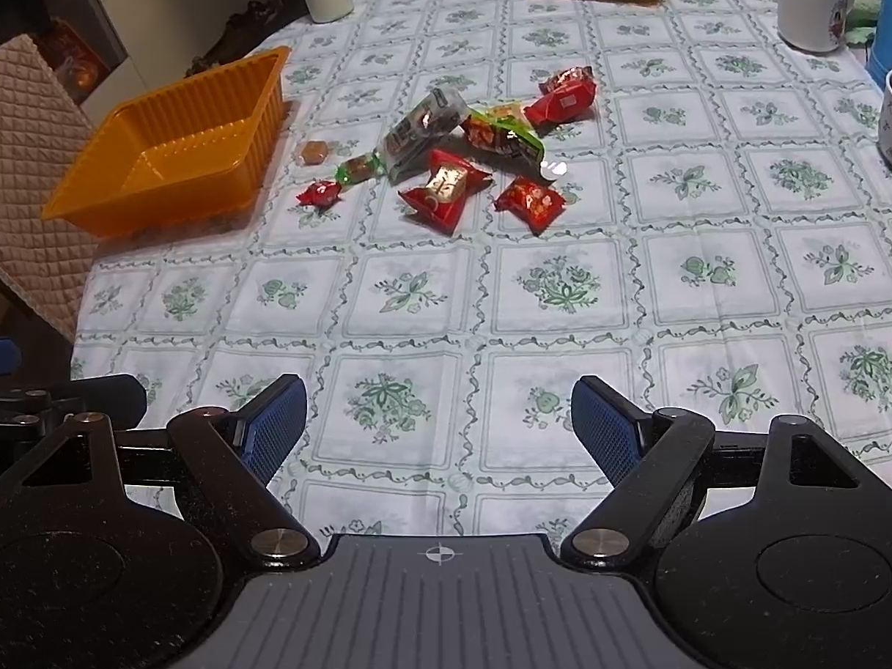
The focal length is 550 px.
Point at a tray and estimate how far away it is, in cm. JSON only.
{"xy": [185, 151], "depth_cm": 59.6}
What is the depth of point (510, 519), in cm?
25.6
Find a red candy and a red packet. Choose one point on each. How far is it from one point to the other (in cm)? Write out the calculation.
Red candy: pixel (532, 201), depth ≈ 38.6 cm
Red packet: pixel (438, 201), depth ≈ 40.0 cm
Difference across the image ≈ 6.7 cm
Depth difference = 40.0 - 38.6 = 1.4 cm
Distance = sqrt(difference across the image^2 + depth difference^2) = sqrt(6.7^2 + 1.4^2) = 6.8 cm
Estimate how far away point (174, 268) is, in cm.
45.8
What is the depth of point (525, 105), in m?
0.493
